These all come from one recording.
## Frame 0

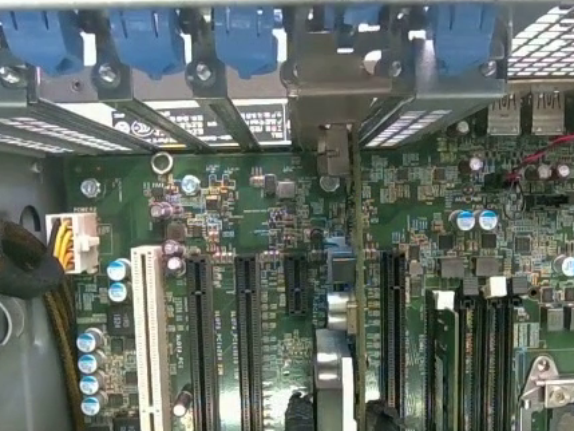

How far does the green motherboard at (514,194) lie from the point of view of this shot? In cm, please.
22.1 cm

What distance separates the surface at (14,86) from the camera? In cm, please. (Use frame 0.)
11.5 cm

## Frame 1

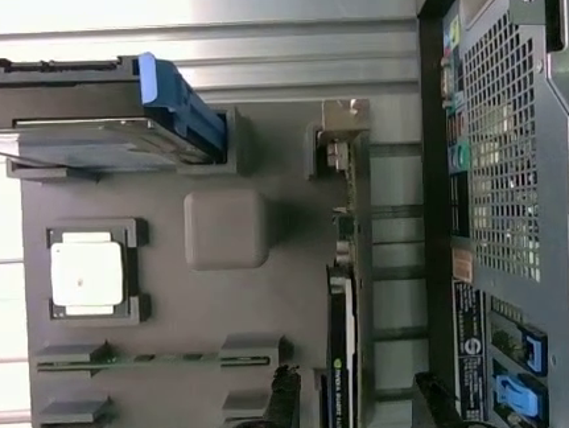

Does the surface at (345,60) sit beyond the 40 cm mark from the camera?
No

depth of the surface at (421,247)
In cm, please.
32.9 cm

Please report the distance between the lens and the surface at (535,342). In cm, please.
18.2 cm

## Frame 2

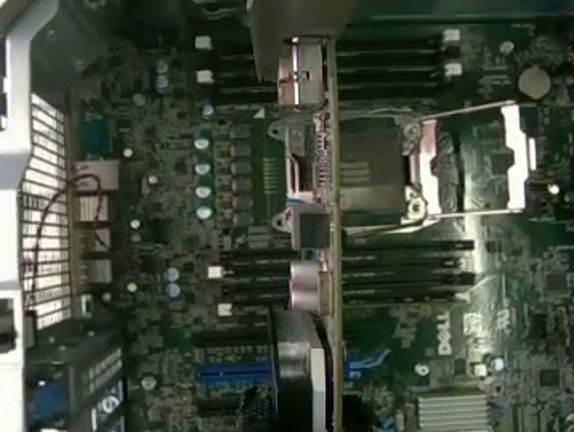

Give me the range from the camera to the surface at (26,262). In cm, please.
26.2 cm

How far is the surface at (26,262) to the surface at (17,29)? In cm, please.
9.4 cm

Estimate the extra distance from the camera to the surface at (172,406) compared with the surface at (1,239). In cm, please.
14.7 cm

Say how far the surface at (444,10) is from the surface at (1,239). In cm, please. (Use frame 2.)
28.0 cm

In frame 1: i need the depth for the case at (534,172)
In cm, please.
18.8 cm

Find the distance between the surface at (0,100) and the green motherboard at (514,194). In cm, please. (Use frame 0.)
19.0 cm

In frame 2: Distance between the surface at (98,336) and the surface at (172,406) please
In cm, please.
7.1 cm

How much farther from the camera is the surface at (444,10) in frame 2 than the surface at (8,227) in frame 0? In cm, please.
19.4 cm

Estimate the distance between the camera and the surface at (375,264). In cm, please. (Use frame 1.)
33.3 cm

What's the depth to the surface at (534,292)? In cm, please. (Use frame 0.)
22.3 cm

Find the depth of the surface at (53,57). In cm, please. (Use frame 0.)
10.6 cm

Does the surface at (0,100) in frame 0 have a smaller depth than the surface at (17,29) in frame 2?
Yes

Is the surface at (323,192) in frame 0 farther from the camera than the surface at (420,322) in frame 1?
No

